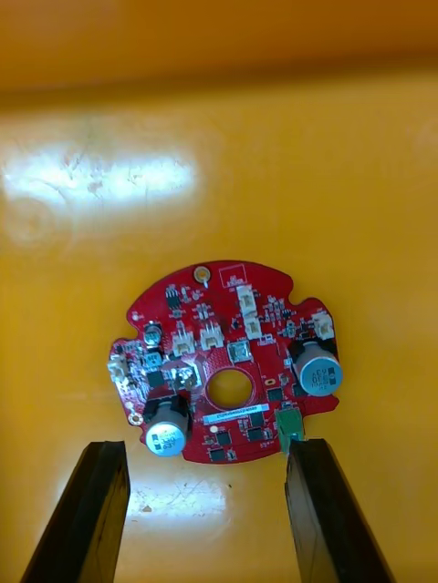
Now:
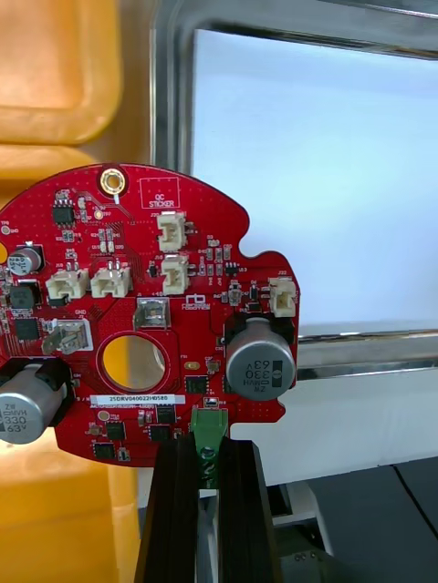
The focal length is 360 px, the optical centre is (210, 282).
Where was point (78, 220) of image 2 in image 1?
moved
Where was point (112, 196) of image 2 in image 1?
moved
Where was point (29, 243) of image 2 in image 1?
moved
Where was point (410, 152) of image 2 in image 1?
out of view
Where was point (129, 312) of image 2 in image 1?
moved
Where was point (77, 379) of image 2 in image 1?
moved
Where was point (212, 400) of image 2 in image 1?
moved
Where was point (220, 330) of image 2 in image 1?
moved
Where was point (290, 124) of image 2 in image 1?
out of view
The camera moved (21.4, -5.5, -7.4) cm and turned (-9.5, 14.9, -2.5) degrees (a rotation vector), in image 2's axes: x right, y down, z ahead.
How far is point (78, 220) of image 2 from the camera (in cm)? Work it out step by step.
In image 1: it moved, so can't triangulate
Depth by eye ≈ 9.9 cm
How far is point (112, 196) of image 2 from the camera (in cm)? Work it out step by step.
In image 1: it moved, so can't triangulate
Depth by eye ≈ 9.7 cm
